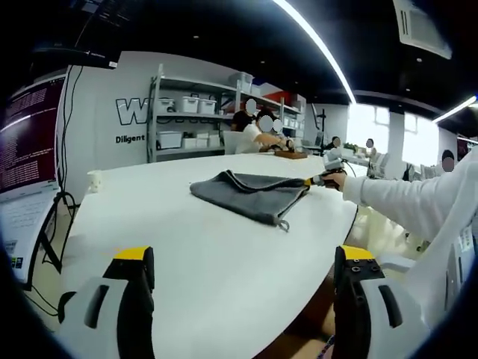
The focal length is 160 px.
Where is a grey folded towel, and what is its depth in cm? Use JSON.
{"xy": [250, 196], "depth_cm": 52.0}
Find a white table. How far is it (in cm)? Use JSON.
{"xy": [172, 224], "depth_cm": 34.9}
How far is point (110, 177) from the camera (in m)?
0.66
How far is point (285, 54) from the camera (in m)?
2.53
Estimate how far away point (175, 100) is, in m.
2.13
